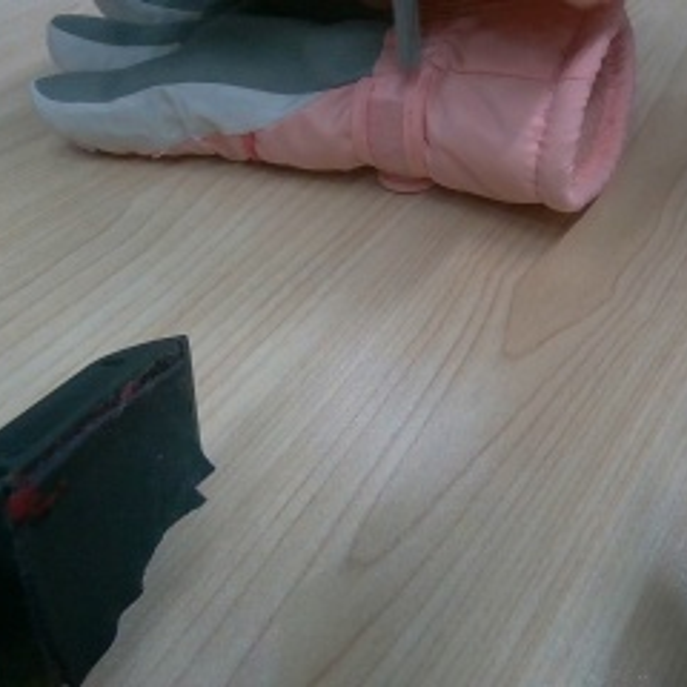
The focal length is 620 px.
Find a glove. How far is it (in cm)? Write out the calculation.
Location: (241, 84)
Endpoints: (35, 89), (627, 108)
Apparent size = sqrt((627 - 35)**2 + (108 - 89)**2) = 592 px
Physical size ~ 19.0 cm
Distance = focal length * physical size / apparent size = 620 * 19.0 / 592 = 19.9 cm
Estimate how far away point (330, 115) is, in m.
0.17
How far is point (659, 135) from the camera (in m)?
0.20
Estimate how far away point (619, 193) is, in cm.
18.4
